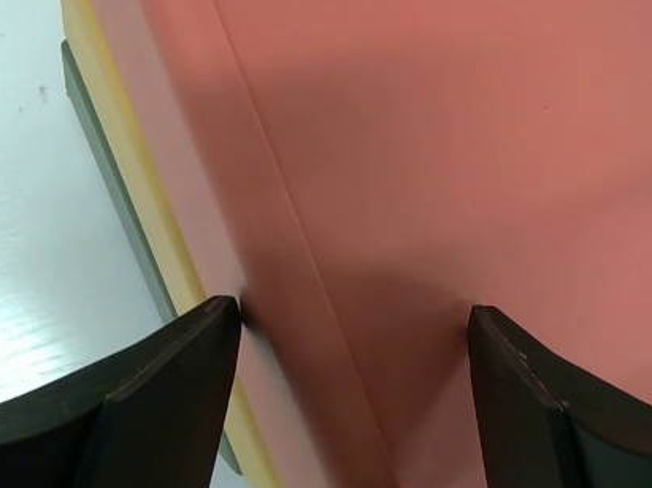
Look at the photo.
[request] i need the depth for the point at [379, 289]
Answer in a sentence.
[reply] The range from the camera to the point at [379, 289] is 136 mm.
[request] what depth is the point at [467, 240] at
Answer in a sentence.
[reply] The distance between the camera and the point at [467, 240] comes out to 146 mm.
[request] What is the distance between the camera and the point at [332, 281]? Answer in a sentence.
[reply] The camera sees the point at [332, 281] at a depth of 132 mm.
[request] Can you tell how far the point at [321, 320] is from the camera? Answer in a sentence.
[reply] As far as I can tell, the point at [321, 320] is 126 mm from the camera.
